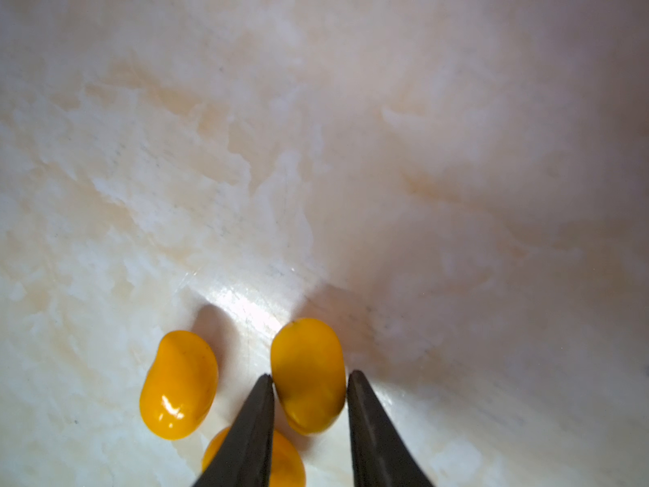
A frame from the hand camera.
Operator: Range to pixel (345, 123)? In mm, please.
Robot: I'd estimate 92 millimetres.
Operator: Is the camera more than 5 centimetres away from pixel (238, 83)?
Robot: yep
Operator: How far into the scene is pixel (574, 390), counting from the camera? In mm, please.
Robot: Roughly 94 millimetres from the viewpoint.
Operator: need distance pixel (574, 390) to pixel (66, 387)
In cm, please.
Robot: Roughly 21.6 centimetres.
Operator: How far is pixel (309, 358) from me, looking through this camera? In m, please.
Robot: It's roughly 0.087 metres from the lens.
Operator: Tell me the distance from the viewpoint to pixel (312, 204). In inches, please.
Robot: Depth: 3.9 inches.
